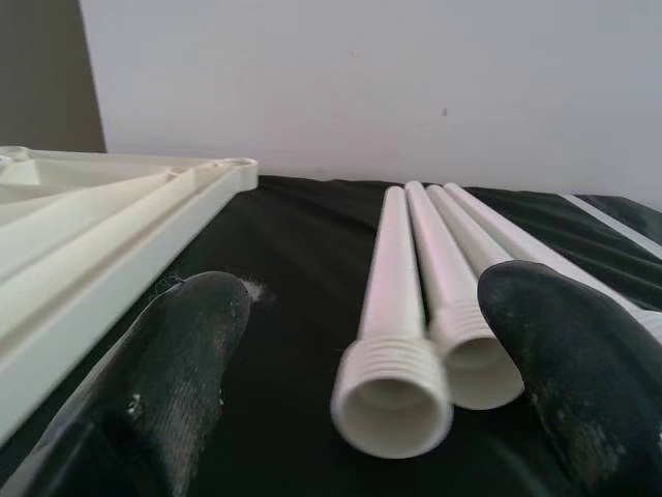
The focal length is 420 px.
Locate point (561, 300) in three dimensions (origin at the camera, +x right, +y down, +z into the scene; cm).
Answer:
(4.2, 1.1, 7.6)

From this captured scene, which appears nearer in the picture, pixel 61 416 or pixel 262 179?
pixel 61 416

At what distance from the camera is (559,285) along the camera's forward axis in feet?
0.259

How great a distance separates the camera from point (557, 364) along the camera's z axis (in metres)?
0.070

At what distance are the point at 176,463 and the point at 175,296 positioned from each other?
0.028m

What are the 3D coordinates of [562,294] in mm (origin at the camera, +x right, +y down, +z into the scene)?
(43, 10, 77)

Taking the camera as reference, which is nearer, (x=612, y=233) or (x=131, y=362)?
(x=131, y=362)

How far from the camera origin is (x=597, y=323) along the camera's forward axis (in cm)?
6.8

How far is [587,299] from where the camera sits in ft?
0.240

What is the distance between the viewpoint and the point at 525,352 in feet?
0.257

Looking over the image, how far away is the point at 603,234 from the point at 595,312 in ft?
1.383

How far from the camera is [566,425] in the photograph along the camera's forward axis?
0.066m

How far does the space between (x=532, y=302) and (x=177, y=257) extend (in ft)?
0.915

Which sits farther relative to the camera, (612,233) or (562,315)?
(612,233)

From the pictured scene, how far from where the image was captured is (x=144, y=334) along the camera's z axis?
0.219 ft

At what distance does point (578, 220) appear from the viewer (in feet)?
1.508

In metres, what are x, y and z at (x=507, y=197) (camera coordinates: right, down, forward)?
(0.221, -0.056, 0.522)

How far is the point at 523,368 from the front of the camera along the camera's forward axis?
80mm
